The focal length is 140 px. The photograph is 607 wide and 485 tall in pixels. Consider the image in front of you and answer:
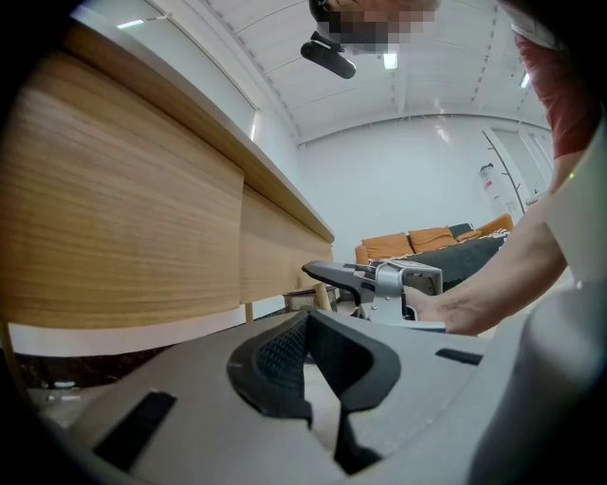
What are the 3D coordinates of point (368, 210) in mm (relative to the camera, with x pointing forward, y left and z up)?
(1882, -862, 421)

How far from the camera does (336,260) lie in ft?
6.213

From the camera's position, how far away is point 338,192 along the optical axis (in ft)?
6.847

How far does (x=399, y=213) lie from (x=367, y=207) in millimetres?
448

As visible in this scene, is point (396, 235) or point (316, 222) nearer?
point (316, 222)

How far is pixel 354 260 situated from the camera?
1819 millimetres

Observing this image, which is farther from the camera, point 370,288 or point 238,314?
point 238,314

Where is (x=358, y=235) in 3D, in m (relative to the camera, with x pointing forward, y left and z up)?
(1.862, -0.706, 0.075)

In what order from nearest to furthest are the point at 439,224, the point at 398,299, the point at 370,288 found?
the point at 398,299, the point at 370,288, the point at 439,224

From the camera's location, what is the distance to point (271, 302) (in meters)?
1.013

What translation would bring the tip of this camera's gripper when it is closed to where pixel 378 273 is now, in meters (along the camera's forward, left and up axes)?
(0.036, -0.072, 0.018)

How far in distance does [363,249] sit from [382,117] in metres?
2.562

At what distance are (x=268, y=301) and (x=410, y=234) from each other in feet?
5.579

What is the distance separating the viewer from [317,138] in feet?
8.070

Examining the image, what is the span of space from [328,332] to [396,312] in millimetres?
72

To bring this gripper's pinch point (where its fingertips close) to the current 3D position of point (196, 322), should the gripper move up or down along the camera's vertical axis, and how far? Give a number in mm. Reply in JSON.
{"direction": "down", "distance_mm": 300}

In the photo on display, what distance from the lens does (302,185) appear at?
2.255 meters

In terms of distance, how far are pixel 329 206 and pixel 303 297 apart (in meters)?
1.413

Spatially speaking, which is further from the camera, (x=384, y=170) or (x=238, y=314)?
(x=384, y=170)

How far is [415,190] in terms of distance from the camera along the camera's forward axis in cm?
168.3

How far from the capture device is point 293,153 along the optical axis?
7.119 feet

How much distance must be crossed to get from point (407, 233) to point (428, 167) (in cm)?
116.7

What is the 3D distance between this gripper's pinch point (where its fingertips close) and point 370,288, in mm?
89

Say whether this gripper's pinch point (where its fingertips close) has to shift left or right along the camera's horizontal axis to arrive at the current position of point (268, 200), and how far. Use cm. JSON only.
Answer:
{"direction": "left", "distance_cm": 5.5}

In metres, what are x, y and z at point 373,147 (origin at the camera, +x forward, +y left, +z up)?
(2.029, -1.119, 1.576)

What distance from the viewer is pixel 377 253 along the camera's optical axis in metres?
1.529

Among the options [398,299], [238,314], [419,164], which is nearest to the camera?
[398,299]
